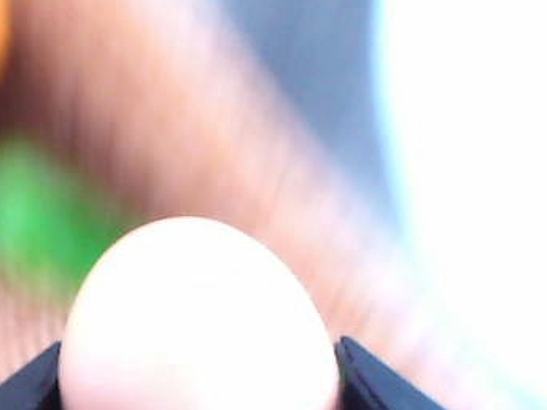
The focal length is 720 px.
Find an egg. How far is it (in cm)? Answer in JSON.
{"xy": [201, 383], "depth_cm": 9.7}
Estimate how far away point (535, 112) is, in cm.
31.0
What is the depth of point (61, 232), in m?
0.22
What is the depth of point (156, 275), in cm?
10.4
